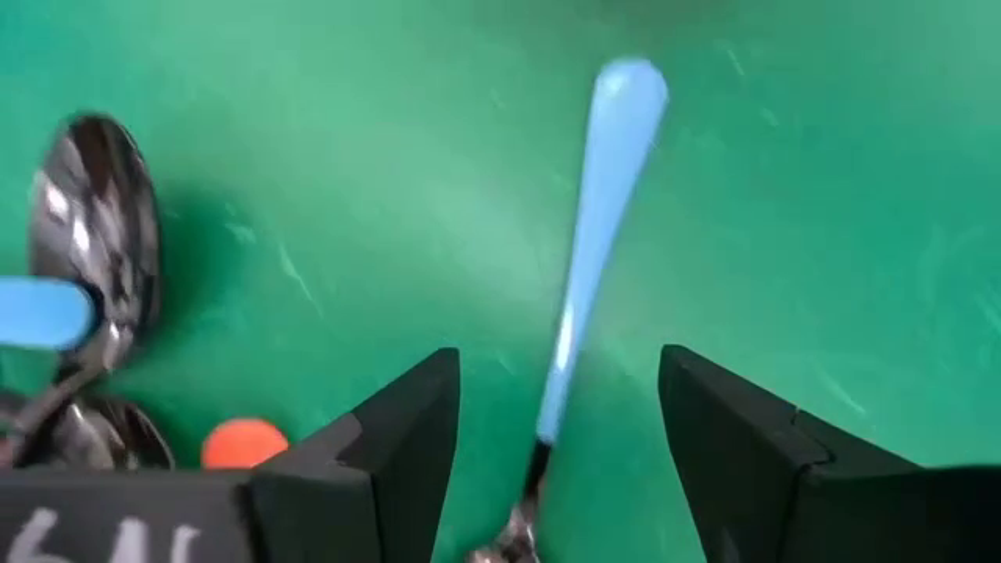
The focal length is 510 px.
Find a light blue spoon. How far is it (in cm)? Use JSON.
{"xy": [47, 307], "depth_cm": 12.4}
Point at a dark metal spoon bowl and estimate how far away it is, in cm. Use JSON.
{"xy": [96, 219], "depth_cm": 11.8}
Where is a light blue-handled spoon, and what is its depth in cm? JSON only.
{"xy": [631, 86], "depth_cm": 15.1}
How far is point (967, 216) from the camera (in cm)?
15.7
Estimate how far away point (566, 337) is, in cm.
14.5
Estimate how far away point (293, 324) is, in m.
0.142
